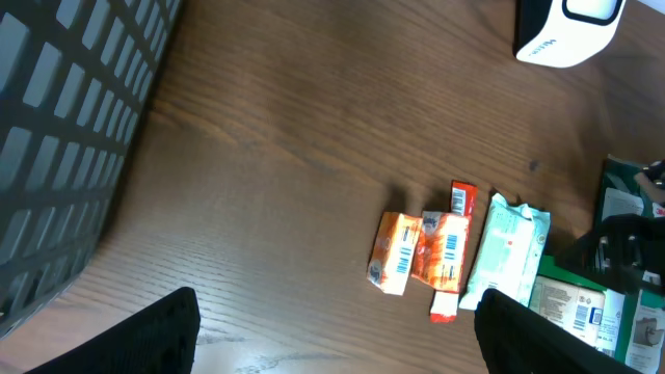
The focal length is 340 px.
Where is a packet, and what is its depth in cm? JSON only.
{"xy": [389, 268], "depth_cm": 31.2}
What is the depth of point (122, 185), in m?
0.311
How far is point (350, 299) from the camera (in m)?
0.356
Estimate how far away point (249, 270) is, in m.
0.334
